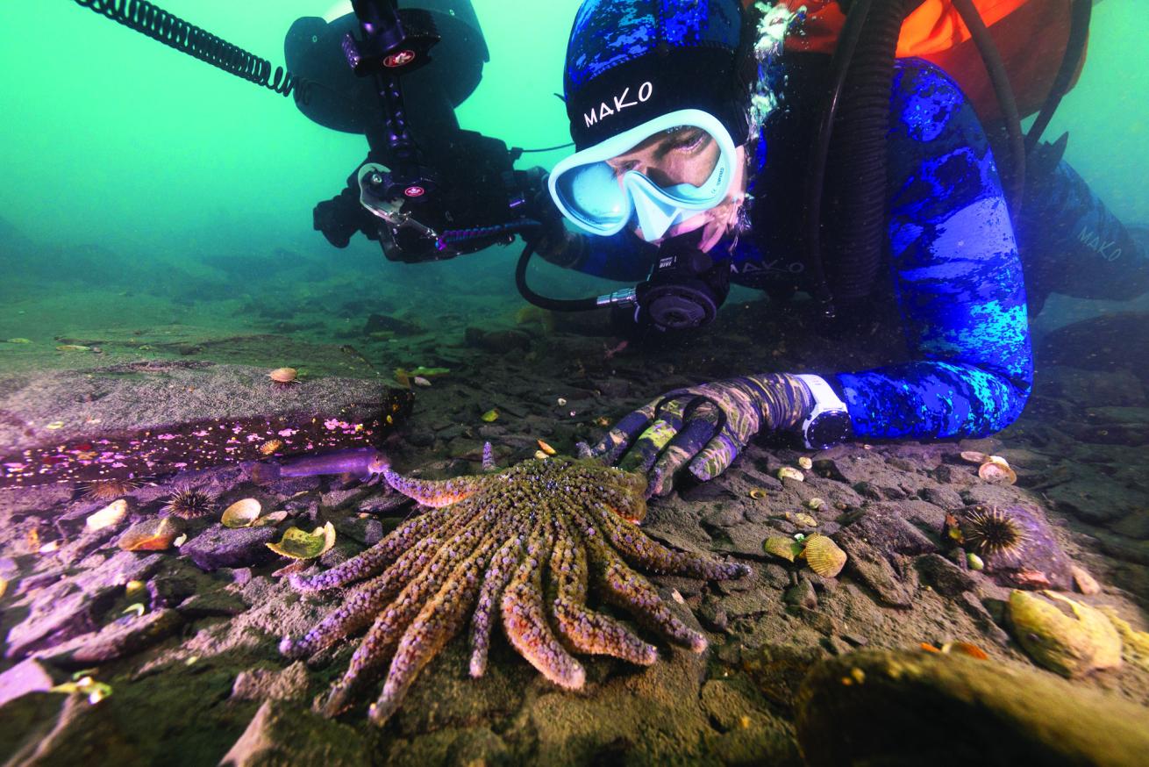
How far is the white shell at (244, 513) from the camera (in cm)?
43.3
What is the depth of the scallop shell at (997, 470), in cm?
50.3
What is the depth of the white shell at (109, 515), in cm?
42.6
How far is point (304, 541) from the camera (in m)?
0.411
